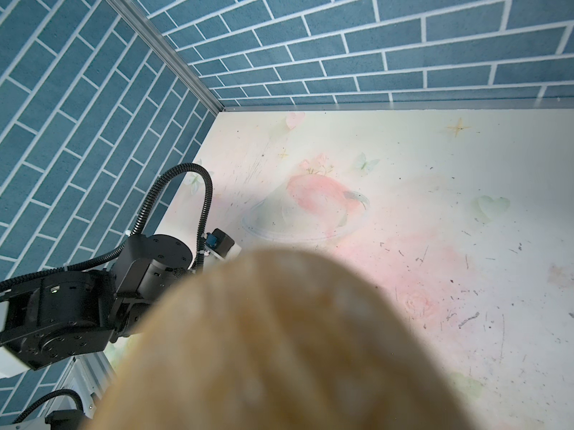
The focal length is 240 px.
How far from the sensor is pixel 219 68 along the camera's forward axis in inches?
26.17

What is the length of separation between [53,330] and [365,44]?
21.76 inches

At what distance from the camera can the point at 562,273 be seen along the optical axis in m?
0.276

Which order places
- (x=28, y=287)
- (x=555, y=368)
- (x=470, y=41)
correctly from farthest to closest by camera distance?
1. (x=470, y=41)
2. (x=555, y=368)
3. (x=28, y=287)

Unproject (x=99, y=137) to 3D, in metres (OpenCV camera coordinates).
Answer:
(-0.473, -0.181, 0.610)

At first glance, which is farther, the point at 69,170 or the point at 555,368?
the point at 69,170

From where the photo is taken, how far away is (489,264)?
0.310 metres

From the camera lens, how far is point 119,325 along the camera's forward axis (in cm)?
25.5

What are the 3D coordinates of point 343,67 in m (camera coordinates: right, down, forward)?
(0.110, -0.269, 0.484)

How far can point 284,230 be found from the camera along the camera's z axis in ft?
1.588

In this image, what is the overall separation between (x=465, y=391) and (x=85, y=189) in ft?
2.714

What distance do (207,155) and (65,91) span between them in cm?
33.2

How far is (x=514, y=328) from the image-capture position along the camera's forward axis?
10.85 inches

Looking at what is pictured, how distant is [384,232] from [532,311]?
0.607ft

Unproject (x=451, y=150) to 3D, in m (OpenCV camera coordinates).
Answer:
(0.262, -0.095, 0.390)

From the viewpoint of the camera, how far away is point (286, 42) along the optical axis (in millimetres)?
494

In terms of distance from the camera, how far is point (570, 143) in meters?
0.321

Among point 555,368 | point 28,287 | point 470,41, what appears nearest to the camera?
point 28,287

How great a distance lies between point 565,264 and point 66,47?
3.052ft

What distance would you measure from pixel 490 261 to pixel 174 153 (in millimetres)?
801

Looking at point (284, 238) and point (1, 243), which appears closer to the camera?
point (284, 238)

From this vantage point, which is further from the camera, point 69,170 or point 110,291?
point 69,170

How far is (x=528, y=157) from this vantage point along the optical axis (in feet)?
1.105
